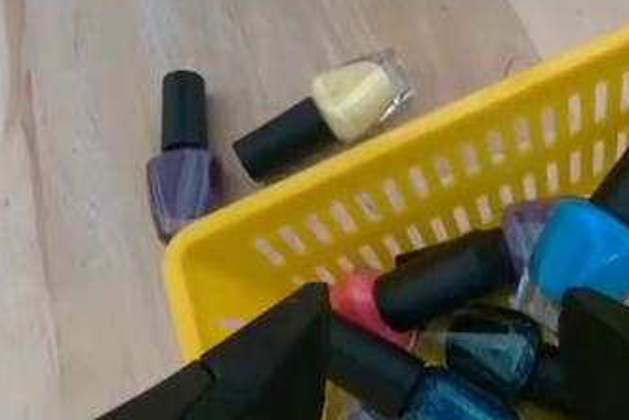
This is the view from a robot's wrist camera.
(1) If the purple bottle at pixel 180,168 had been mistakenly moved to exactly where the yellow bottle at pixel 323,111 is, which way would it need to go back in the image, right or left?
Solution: left
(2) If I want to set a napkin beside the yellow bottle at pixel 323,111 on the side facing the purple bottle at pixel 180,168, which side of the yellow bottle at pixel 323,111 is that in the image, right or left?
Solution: left
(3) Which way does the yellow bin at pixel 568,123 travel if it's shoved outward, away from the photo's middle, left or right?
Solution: right
